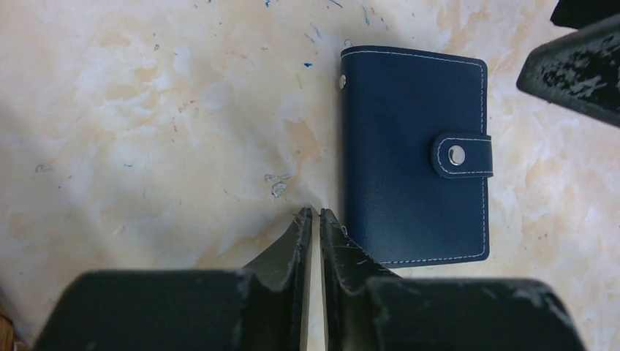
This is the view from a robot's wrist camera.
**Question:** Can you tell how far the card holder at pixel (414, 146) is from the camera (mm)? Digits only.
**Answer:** 151

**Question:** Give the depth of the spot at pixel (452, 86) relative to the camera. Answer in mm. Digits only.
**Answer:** 158

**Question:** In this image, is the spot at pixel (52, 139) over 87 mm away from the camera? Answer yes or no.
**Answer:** Yes.

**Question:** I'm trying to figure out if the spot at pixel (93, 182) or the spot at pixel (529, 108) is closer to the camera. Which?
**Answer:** spot at pixel (93, 182)

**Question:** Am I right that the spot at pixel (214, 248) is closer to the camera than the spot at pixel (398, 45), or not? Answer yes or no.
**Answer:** Yes.

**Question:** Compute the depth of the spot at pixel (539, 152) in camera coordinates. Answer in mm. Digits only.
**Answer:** 197

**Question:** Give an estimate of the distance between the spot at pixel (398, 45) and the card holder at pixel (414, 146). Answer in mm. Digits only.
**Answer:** 62

